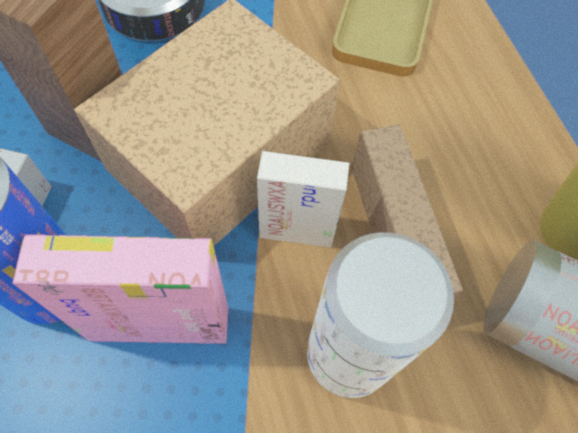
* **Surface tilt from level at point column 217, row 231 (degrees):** 90
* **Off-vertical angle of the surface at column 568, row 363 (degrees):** 15
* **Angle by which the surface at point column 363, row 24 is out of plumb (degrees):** 90
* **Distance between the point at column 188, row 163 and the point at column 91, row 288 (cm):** 9.9
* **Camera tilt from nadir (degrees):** 25
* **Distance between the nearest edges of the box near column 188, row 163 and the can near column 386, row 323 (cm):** 8.7
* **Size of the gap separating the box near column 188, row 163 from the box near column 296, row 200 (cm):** 0.7
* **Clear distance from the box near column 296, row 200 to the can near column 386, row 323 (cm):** 4.6
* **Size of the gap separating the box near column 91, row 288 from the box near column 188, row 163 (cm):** 3.3
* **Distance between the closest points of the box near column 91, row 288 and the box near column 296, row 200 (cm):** 5.3
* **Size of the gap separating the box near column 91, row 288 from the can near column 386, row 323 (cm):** 5.1
